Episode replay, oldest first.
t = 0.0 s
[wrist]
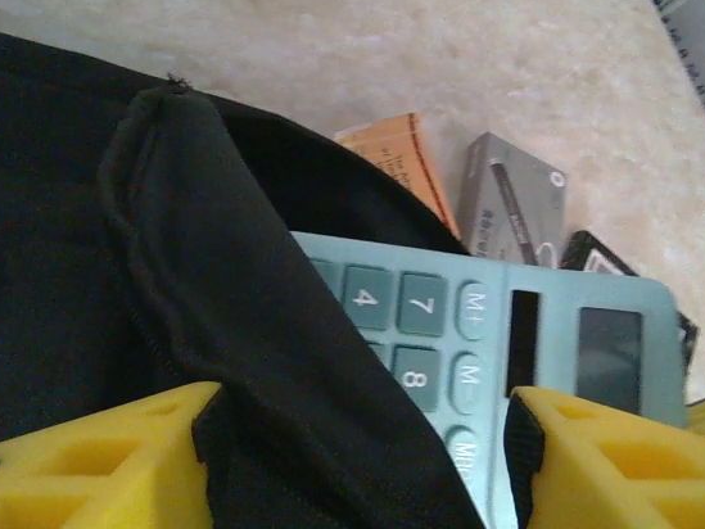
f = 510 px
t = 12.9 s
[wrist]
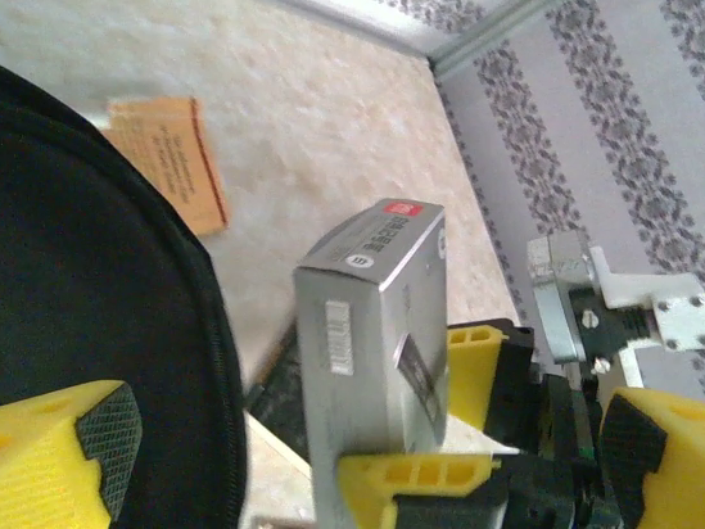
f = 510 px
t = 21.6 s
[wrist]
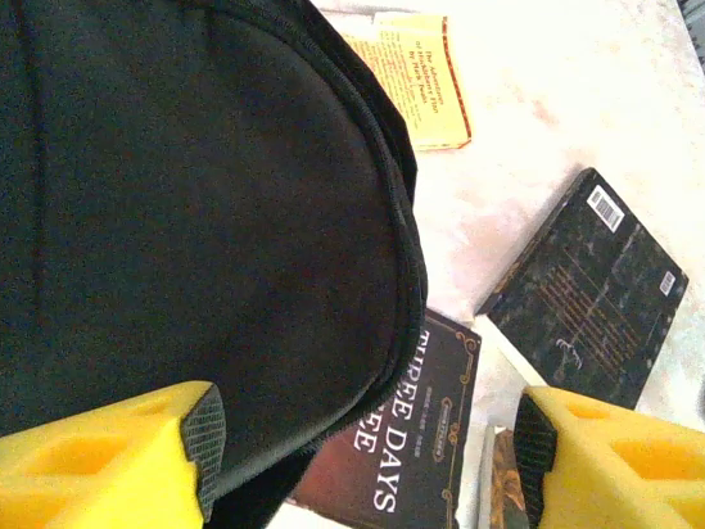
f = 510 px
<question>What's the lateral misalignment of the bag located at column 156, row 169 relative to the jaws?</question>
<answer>left by 4 inches</answer>
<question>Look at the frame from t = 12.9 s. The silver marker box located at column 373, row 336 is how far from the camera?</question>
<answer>~7 inches</answer>
